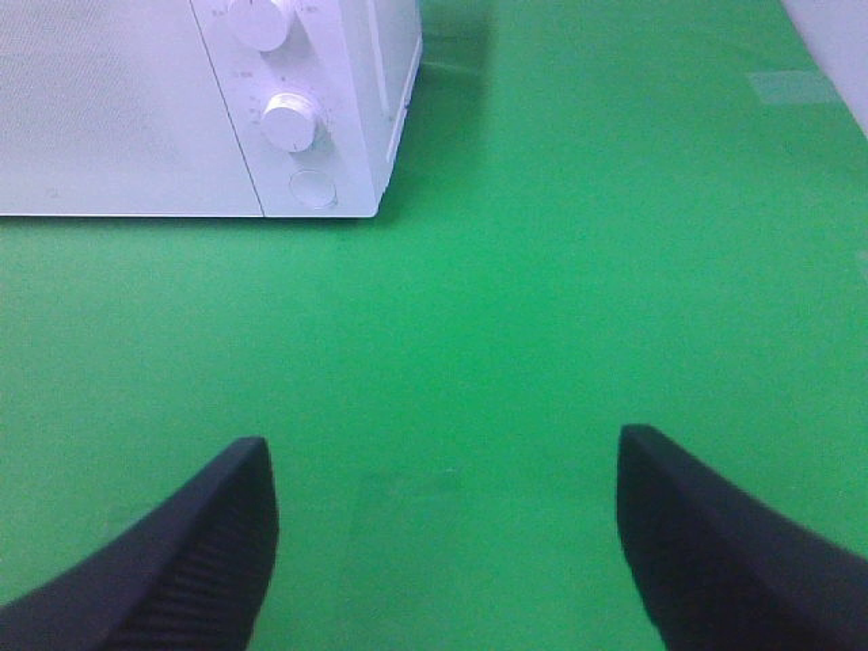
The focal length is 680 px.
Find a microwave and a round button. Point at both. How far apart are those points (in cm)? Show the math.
Microwave: at (155, 107), depth: about 47.6 cm
Round button: at (261, 23), depth: about 40.5 cm
Offset in the image plane: about 9.6 cm
Depth offset = 47.6 - 40.5 = 7.1 cm
Straight-line distance = sqrt(offset in the image plane^2 + depth offset^2) = sqrt(9.6^2 + 7.1^2) = 11.9 cm
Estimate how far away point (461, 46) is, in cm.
72.7
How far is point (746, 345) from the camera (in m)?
0.435
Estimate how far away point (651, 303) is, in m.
0.463
